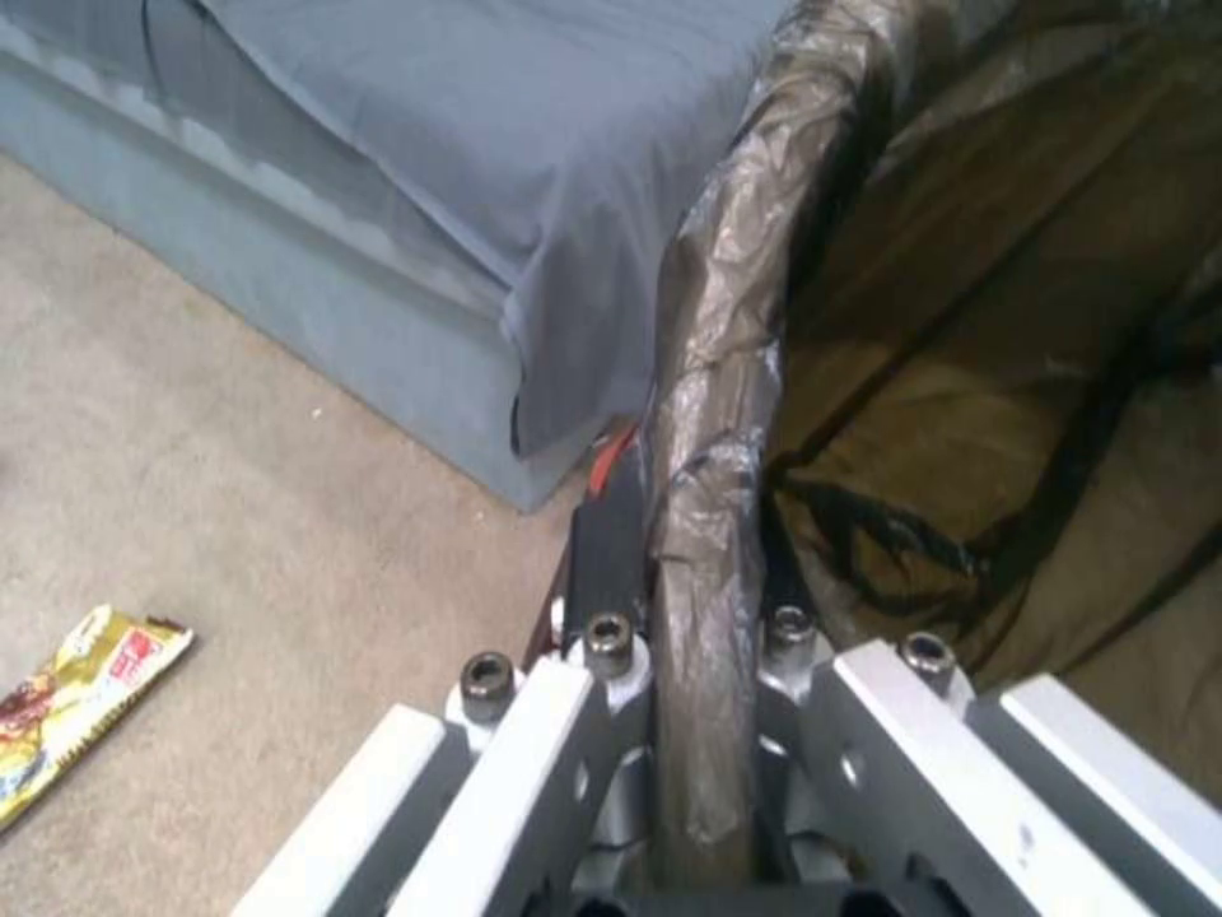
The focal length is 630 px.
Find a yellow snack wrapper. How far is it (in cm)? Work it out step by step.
Location: (112, 653)
Opposite edges: (37, 672), (100, 735)
Apparent size = sqrt((100 - 37)^2 + (735 - 672)^2) = 89 px
Physical size: about 7.0 cm
Depth = focal length * physical size / apparent size = 630 * 7.0 / 89 = 49.6 cm
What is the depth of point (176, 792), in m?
0.47
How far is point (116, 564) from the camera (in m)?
0.57
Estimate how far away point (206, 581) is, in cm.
57.4
